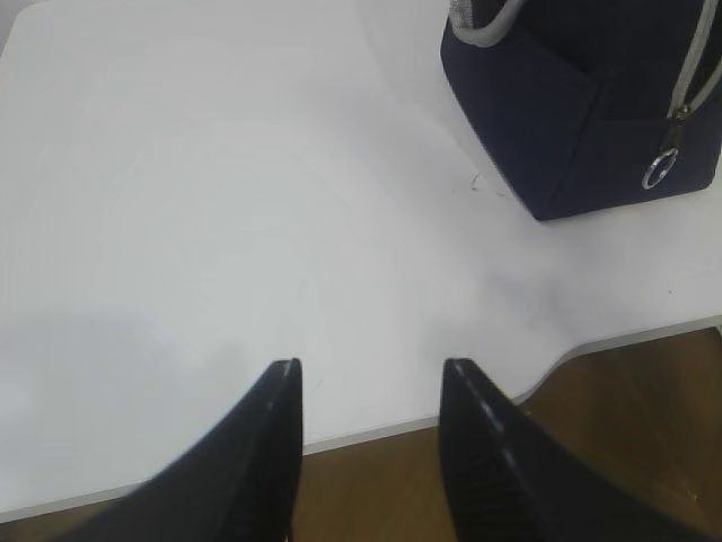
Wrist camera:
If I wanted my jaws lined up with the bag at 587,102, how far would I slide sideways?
12.6 centimetres right
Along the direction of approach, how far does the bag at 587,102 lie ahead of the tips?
23.3 centimetres
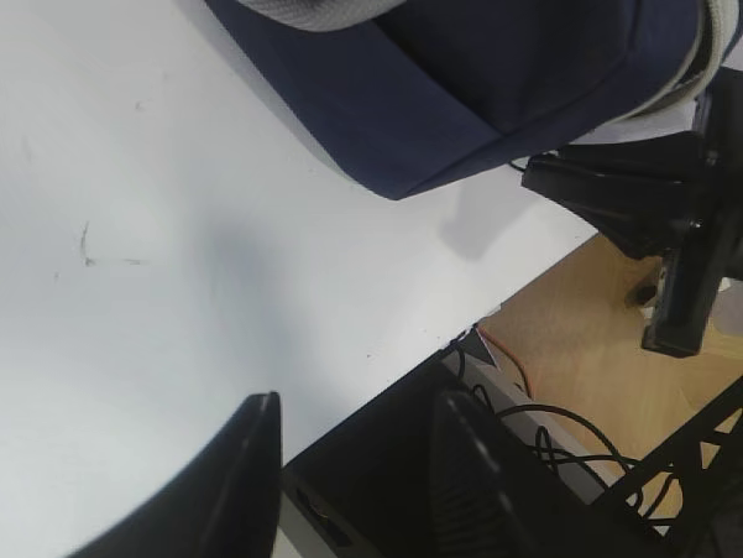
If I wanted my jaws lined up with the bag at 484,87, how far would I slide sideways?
4.4 centimetres right
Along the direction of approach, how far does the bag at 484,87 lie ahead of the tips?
12.5 centimetres
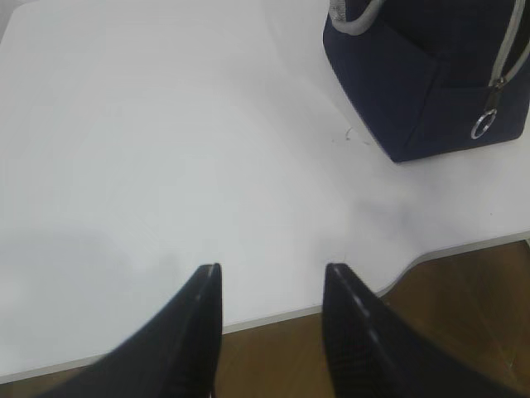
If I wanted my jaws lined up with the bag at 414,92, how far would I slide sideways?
12.1 centimetres right
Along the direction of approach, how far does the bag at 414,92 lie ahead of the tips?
25.0 centimetres
